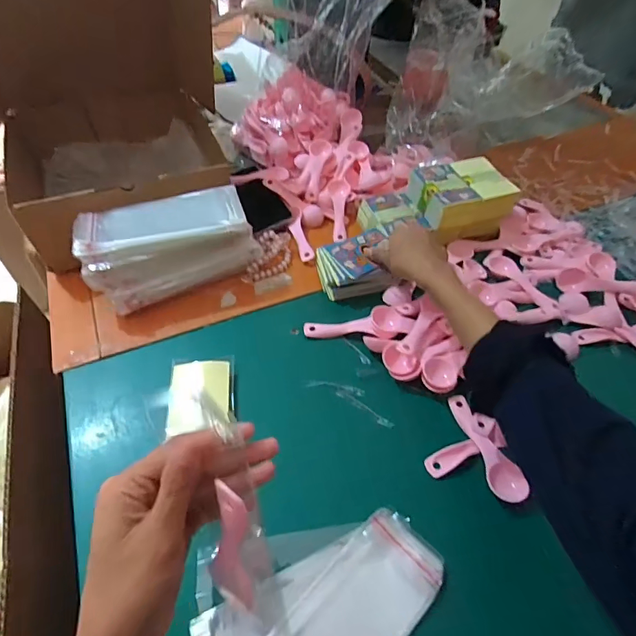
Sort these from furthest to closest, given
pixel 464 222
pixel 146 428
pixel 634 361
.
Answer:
1. pixel 464 222
2. pixel 634 361
3. pixel 146 428

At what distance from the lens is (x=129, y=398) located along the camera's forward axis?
430 millimetres

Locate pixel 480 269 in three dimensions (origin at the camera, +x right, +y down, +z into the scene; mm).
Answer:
(222, -66, 570)

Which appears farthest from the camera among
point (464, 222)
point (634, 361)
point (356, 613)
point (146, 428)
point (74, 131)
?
point (74, 131)

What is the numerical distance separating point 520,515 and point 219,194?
0.47m

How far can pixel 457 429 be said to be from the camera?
0.42 m

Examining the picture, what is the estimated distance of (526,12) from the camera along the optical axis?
142.7 centimetres

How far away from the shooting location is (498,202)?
0.57 meters

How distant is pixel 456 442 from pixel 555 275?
29.4 cm

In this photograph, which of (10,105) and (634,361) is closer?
(634,361)

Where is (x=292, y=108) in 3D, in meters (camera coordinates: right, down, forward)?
(-0.042, -0.340, 0.676)

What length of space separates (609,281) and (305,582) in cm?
51.8

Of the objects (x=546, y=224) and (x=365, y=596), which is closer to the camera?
(x=365, y=596)

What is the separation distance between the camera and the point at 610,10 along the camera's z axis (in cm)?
133.1

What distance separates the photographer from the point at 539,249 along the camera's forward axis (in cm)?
59.6

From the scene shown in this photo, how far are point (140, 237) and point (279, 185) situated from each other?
9.74 inches

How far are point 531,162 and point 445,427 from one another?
58.6 centimetres

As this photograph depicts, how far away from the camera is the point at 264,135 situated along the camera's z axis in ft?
2.28

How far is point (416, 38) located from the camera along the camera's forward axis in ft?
2.10

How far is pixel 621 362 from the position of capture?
1.590 ft

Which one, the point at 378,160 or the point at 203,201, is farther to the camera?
the point at 378,160

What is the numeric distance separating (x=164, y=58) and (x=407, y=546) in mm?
727

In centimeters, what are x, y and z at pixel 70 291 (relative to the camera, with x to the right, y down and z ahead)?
(-31.6, -3.4, 53.2)
